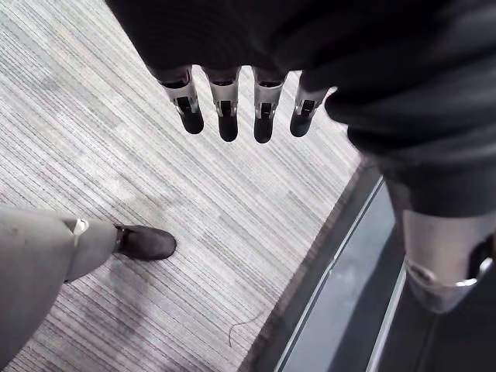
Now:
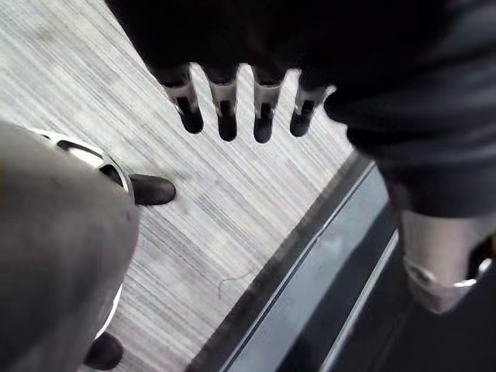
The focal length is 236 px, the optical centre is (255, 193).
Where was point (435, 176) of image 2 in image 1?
on the gripper
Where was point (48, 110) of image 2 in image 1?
[49, 155]
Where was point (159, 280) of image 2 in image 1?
[163, 330]
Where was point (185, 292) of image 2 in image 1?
[192, 342]
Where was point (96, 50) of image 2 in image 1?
[100, 97]
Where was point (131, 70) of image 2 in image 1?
[134, 114]
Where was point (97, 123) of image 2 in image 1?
[99, 166]
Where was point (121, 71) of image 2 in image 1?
[124, 116]
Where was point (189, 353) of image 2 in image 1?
out of view
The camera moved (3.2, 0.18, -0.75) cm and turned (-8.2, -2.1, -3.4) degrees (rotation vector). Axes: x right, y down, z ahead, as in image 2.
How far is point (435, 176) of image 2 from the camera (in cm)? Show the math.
Match in image 1: it moves with the camera, so can't triangulate
Depth ≈ 6.2 cm
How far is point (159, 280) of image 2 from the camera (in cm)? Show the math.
Match in image 1: (163, 330)
Lens distortion: small
Without the rotation = (163, 330) rotated by (8.2, 2.1, 3.4) degrees = (172, 282)
Shift in x = 172 - 159 = 13 px
Pixels from centre = 172 - 255 = -83 px
Depth = (focal length * move right - pixels from centre * move ahead) / shift = (236 * 3.2 - (-83) * (-0.75)) / 13 = (755.2 - 62.25) / 13 = 692.95 / 13 = 53.3 cm
